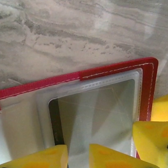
To have my jaws aim straight at the card holder @ (147, 88), which way in my camera view: up or down? up
Left or right of the claw is the card holder @ (147, 88)? right
How far in the gripper's pointing direction does the card holder @ (147, 88) lie beyond the fingertips? 3.4 cm
